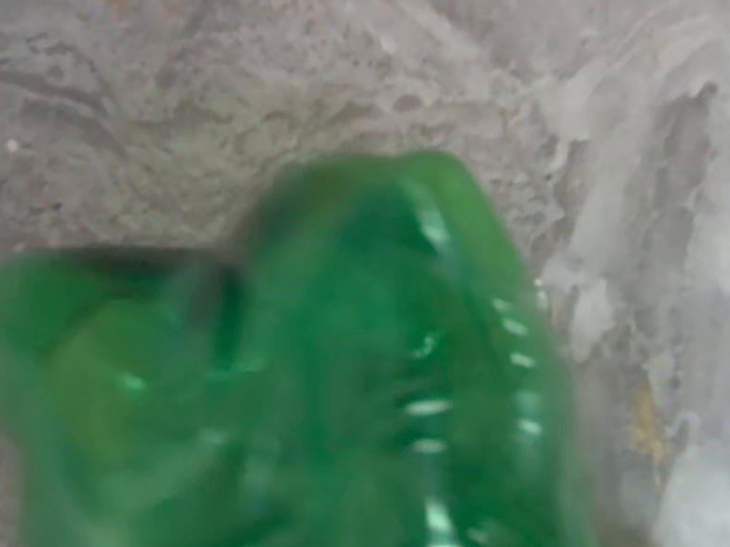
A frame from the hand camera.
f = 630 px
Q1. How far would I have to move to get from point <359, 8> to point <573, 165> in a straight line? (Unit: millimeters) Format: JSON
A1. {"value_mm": 41}

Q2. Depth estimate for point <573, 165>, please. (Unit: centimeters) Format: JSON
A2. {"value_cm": 9.6}

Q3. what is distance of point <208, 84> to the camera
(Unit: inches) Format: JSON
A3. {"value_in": 3.9}

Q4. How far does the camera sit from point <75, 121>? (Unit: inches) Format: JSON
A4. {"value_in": 4.0}

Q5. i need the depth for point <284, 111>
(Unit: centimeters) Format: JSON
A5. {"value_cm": 9.9}

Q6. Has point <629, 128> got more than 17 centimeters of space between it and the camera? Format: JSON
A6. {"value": false}

